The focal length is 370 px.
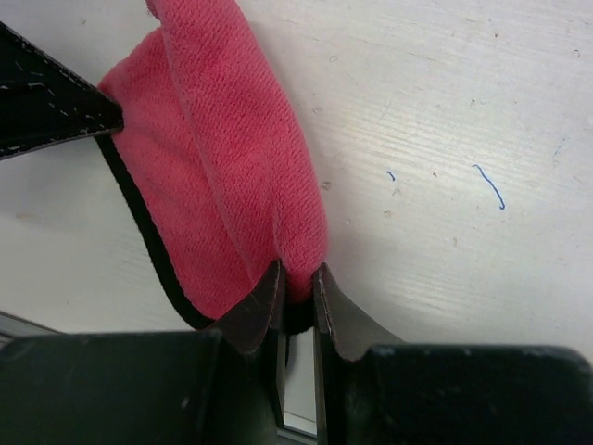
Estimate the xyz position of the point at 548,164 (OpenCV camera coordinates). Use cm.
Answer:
(10.9, -2.8, 16.1)

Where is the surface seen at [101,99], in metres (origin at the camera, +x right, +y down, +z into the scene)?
(-0.094, -0.059, 0.167)

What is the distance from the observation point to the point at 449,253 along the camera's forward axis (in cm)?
16.9

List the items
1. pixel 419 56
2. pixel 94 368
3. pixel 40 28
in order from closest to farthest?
pixel 94 368 < pixel 419 56 < pixel 40 28

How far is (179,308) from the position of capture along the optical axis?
7.10 inches

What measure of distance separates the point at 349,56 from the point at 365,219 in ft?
0.252

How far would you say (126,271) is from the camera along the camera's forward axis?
19.1 centimetres

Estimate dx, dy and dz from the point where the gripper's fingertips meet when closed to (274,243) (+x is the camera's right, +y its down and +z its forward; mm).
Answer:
(-10, -12, -9)

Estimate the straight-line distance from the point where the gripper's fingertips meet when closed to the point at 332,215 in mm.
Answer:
38

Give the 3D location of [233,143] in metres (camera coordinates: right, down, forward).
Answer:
(-0.028, -0.034, 0.145)

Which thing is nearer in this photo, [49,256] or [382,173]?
[382,173]

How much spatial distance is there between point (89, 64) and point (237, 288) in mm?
141

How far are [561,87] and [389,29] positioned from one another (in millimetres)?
80

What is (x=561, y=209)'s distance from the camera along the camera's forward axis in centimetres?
16.1

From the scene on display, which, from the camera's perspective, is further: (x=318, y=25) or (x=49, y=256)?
(x=49, y=256)

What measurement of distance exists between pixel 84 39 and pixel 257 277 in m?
0.156

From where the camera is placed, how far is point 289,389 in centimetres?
18.3

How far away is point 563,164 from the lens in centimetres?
16.0

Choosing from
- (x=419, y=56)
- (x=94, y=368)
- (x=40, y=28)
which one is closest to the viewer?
(x=94, y=368)

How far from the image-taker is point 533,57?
15.9 centimetres

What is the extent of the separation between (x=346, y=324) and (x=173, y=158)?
0.119 m

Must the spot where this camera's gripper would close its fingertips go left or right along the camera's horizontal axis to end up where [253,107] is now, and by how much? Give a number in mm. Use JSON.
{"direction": "left", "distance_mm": 19}

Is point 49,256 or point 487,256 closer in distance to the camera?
point 487,256

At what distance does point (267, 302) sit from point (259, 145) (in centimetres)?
6.9

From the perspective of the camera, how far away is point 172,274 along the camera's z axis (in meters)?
0.178

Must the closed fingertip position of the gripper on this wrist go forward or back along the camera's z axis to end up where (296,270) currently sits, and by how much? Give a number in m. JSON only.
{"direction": "back", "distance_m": 0.018}

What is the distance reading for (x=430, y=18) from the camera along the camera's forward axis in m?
0.164
